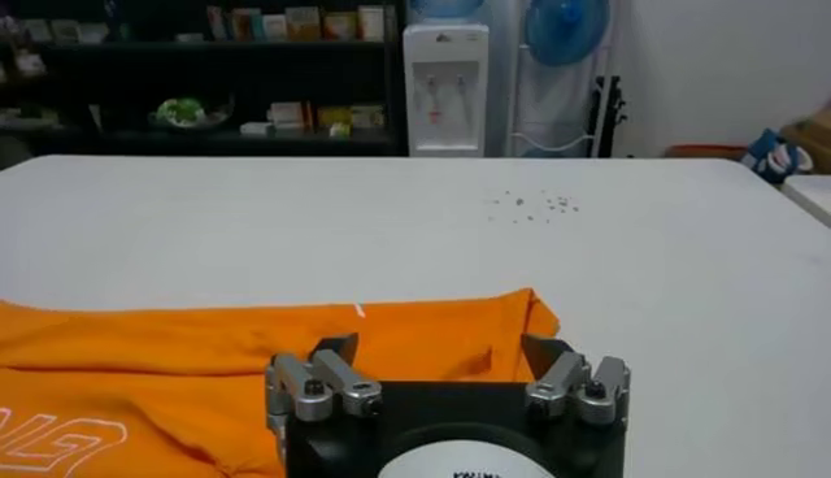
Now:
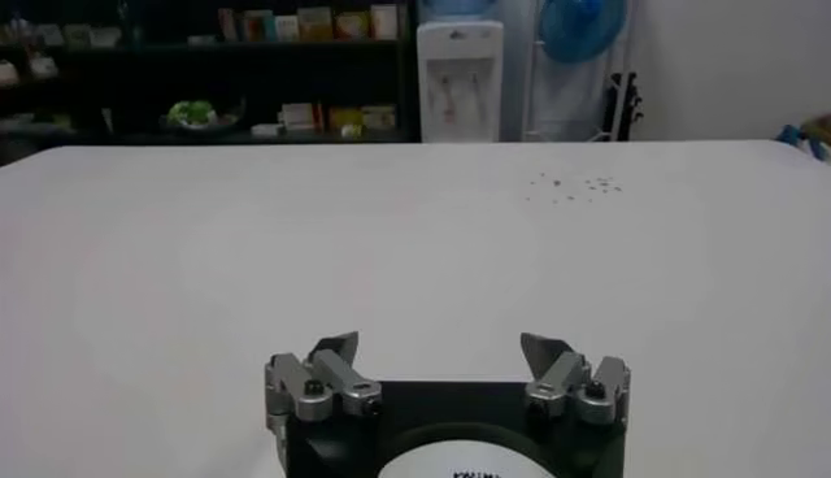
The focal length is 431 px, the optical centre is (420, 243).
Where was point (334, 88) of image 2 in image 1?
[323, 88]
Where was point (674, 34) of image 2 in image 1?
[658, 38]
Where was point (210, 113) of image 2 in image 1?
[199, 112]
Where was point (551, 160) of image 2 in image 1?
[518, 177]
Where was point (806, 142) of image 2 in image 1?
[784, 146]
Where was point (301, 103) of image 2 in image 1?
[290, 102]
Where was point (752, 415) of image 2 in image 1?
[658, 433]
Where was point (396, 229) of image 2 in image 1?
[364, 248]
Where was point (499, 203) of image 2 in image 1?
[463, 222]
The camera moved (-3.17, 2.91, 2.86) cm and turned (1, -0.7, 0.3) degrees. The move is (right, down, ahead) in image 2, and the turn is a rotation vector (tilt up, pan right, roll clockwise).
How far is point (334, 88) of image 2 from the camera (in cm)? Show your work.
Match in image 1: (323, 88)
Lens distortion: small
Corrected for the turn = (323, 88) rotated by (-1, 0.7, -0.3) degrees = (328, 97)
Disparity in y = 97 - 88 = 9 px, too small to triangulate
Depth ≈ 192.7 cm
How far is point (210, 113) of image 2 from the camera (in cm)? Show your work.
Match in image 1: (199, 112)
Lens distortion: small
Corrected for the turn = (199, 112) rotated by (-1, 0.7, -0.3) degrees = (206, 122)
Disparity in y = 122 - 113 = 9 px, too small to triangulate
Depth ≈ 181.0 cm
